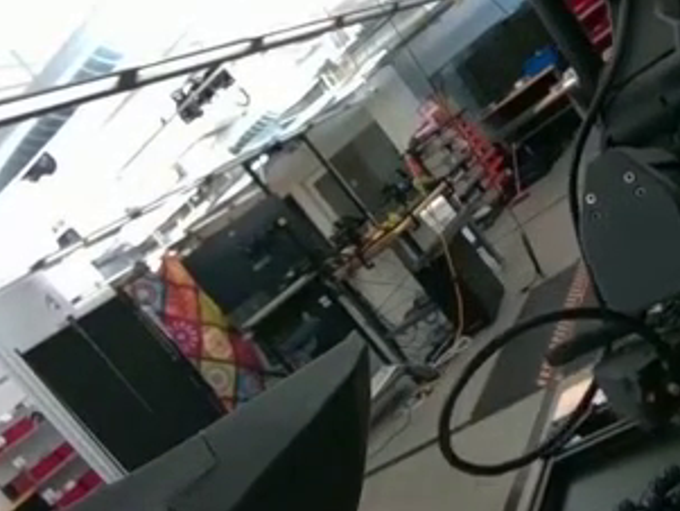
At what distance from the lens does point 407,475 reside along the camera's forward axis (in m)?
3.419

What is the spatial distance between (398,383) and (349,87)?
2273 millimetres

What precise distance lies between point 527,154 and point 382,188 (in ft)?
3.686

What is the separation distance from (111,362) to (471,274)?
2.395 metres

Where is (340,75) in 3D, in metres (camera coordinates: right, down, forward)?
(0.021, -1.326, 5.474)

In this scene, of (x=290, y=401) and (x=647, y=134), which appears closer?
(x=290, y=401)

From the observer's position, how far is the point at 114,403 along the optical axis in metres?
5.023

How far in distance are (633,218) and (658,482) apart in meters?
0.285

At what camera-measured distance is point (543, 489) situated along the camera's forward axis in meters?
0.692

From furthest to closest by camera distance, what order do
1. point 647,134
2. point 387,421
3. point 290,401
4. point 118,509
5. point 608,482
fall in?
point 387,421 > point 608,482 > point 647,134 > point 290,401 > point 118,509

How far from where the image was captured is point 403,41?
17.873 feet

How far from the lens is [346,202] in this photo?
5.220 meters

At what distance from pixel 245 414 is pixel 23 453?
5.703 metres

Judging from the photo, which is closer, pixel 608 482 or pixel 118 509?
pixel 118 509

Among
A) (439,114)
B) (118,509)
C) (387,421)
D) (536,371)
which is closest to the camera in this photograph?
(118,509)

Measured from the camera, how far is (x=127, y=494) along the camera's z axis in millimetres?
68

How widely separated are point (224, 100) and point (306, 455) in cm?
552.5

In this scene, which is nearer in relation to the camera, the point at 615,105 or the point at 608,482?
the point at 615,105

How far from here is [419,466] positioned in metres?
3.429

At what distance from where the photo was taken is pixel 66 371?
499.5 centimetres

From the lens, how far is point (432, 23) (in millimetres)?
5421

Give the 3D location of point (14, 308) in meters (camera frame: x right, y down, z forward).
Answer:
(-2.074, 0.344, 5.213)

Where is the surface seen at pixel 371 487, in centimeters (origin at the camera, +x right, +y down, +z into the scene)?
(16.9, 114.3, 365.2)
